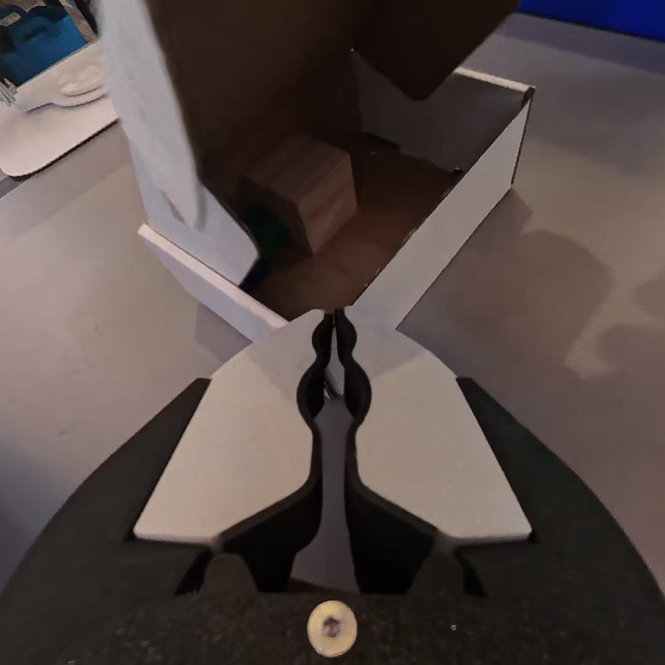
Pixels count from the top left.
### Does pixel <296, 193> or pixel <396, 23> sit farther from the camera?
Pixel <296, 193>

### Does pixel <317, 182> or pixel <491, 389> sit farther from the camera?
Pixel <317, 182>

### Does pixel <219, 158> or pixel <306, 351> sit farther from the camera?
Pixel <219, 158>

